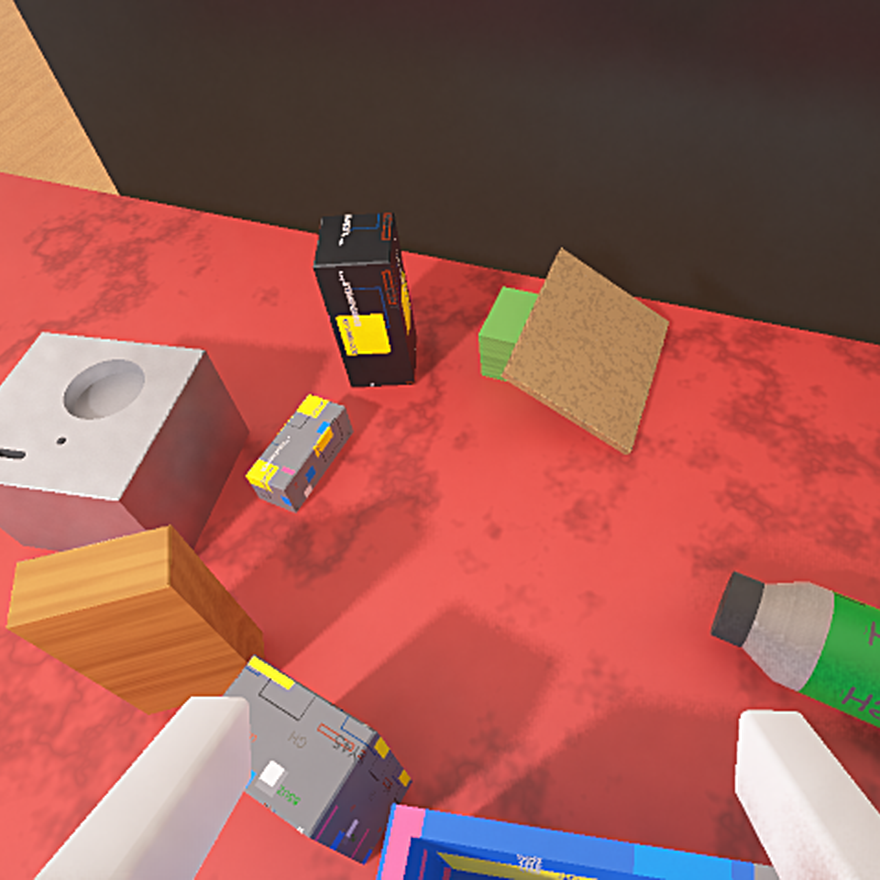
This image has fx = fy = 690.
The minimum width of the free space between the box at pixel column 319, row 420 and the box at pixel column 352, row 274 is 1 inch.
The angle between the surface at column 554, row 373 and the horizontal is 30 degrees.
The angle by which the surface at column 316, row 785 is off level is 0 degrees.
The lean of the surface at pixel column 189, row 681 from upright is 0 degrees.
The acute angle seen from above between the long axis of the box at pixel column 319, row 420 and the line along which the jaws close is 67 degrees.
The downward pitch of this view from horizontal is 53 degrees.
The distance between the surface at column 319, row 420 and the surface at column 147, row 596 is 6 inches.
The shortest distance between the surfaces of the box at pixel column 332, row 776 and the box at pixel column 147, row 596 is 1 inch.
